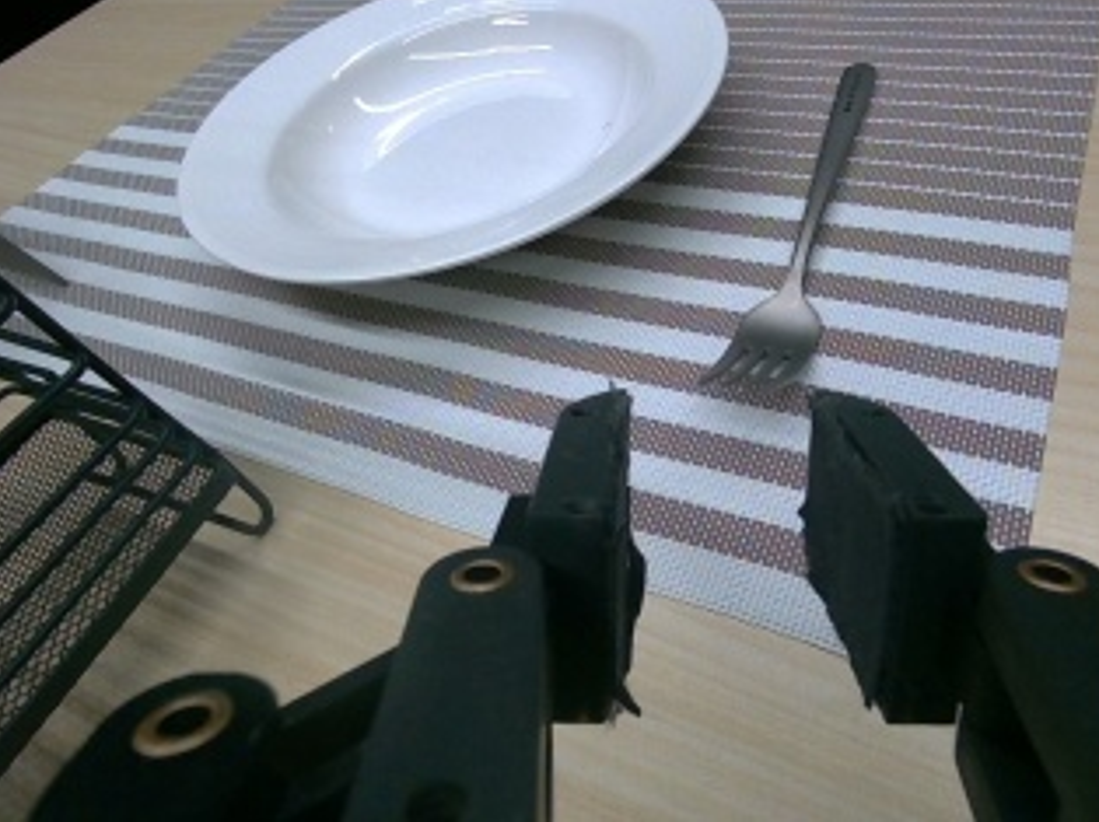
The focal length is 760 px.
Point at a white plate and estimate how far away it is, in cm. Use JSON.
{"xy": [477, 106], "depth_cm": 32.9}
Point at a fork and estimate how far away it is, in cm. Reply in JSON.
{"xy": [775, 341], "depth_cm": 22.3}
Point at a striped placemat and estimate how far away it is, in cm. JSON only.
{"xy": [393, 390], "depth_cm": 24.1}
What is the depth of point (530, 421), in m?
0.223
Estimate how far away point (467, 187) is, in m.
0.292
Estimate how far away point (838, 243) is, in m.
0.247
